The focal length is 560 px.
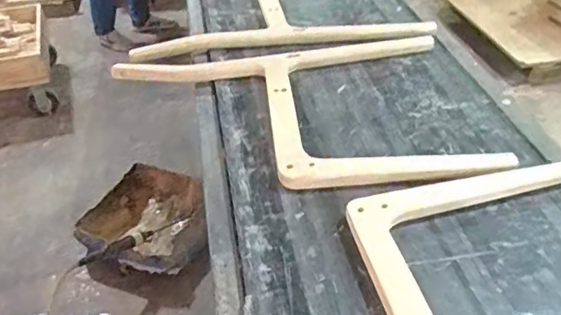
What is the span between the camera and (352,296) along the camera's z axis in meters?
0.80

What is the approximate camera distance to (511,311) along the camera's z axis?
0.77m

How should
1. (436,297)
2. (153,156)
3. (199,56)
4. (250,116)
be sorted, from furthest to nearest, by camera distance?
(153,156), (199,56), (250,116), (436,297)

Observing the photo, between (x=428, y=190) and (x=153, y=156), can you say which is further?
(x=153, y=156)

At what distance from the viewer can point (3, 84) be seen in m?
2.23

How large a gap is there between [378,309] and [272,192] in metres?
0.30

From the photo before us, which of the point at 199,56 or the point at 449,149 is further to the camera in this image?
the point at 199,56

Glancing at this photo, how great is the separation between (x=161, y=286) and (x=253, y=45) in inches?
32.63

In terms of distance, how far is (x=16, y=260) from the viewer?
175.6 cm

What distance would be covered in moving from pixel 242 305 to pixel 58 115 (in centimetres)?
198.9

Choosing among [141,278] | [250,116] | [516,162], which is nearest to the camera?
[516,162]

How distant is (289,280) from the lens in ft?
2.72

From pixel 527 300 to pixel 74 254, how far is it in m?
1.46

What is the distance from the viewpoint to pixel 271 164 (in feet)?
3.45

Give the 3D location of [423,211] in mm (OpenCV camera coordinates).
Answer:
(239, 90, 921)

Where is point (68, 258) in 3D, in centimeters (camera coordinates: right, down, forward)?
(-69.0, 32.9, 182.2)

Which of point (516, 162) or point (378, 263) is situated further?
point (516, 162)

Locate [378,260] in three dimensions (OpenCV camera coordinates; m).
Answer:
(0.150, 0.157, 0.838)

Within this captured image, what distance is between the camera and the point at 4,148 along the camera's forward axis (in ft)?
7.41

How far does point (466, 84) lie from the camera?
1.24 meters

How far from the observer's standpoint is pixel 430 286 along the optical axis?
80.6 centimetres

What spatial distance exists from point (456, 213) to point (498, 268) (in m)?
0.12

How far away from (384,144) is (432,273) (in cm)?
34.8
